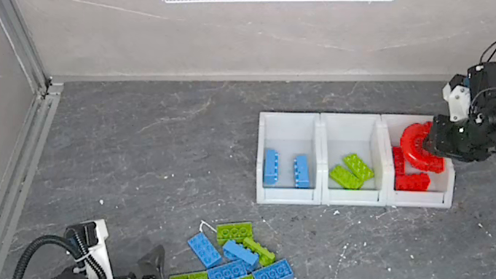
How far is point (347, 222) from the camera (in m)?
1.000
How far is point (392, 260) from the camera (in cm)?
95.2
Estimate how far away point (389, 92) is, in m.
1.214
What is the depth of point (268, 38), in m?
1.188
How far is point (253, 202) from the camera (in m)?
1.012
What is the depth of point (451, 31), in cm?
118.5
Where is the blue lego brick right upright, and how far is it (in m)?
(272, 157), 1.051 m
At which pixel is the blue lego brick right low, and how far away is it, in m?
(302, 172), 1.031 m
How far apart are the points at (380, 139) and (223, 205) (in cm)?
32.8
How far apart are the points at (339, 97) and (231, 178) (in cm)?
32.3
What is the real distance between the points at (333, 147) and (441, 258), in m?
0.305
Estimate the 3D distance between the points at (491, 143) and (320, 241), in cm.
34.6
